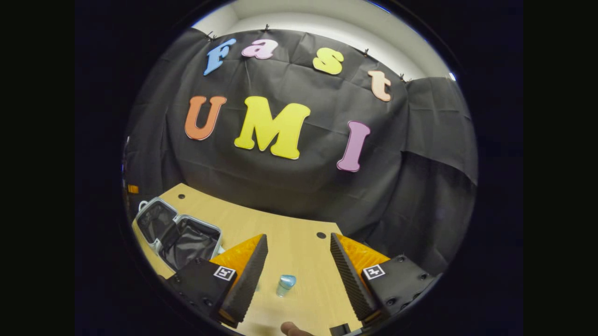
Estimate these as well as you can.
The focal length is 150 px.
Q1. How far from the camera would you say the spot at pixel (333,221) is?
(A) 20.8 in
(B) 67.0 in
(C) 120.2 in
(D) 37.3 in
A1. D

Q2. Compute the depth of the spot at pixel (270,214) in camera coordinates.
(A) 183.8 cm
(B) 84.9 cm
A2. B

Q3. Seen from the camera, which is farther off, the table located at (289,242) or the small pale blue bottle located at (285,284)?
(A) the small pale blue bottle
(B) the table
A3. B

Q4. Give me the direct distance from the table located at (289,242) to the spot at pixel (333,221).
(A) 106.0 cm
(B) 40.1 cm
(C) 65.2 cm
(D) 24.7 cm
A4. B

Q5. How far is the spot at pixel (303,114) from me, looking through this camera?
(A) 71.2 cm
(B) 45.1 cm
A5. A

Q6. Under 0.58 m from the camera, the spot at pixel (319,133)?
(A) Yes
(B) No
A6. B

